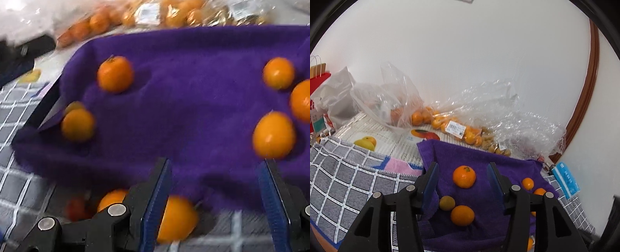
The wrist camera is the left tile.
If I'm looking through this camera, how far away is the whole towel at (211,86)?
24.8 centimeters
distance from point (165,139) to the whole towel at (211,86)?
7.9 centimeters
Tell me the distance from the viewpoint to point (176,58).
30.2 centimeters
